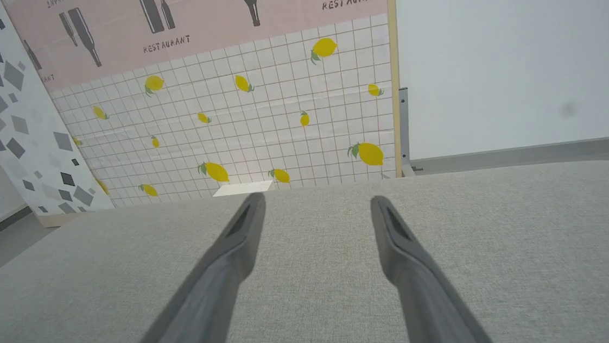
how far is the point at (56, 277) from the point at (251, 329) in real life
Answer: Roughly 310 mm.
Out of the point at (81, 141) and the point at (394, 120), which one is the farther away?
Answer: Probably the point at (81, 141).
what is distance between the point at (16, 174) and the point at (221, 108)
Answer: 1091 mm
